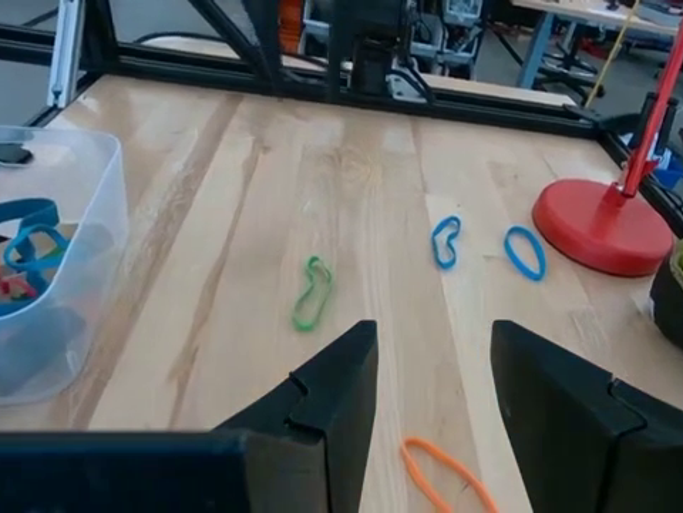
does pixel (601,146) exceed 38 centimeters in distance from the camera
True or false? True.
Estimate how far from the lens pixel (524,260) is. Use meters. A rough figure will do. Roughly 0.44 meters.
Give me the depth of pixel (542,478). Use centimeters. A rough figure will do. Roughly 8 centimeters.
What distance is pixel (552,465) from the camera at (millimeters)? Roughly 71 millimeters.
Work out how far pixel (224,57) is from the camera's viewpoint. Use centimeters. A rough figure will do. Roughly 69 centimeters.
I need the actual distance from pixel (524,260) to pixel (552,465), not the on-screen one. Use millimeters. Roughly 396 millimeters.
